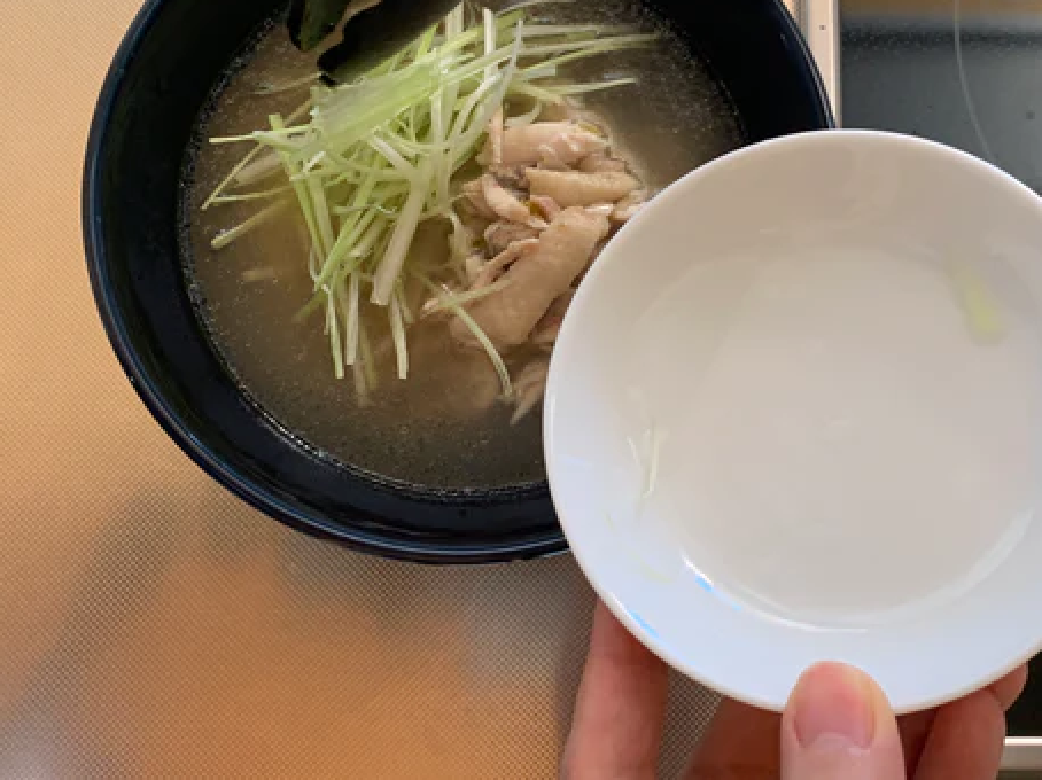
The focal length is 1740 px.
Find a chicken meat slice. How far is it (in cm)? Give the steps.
Pixel: (538, 278)
Edge pixels: (471, 338), (597, 214)
Span in pixels = √((597 - 471)² + (338 - 214)²) = 177 px
Real span ≈ 4.1 cm
Depth = focal length × real span / span in pixels = 1740 × 4.1 / 177 = 40.3 cm
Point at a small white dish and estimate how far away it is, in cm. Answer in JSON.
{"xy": [848, 420], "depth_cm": 35.3}
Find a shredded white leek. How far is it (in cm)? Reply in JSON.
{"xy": [405, 166], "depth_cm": 41.1}
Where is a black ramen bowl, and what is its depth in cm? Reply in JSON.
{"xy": [187, 81], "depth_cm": 41.0}
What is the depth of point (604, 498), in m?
0.345
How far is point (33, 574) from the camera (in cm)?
40.6
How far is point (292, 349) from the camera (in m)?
0.420
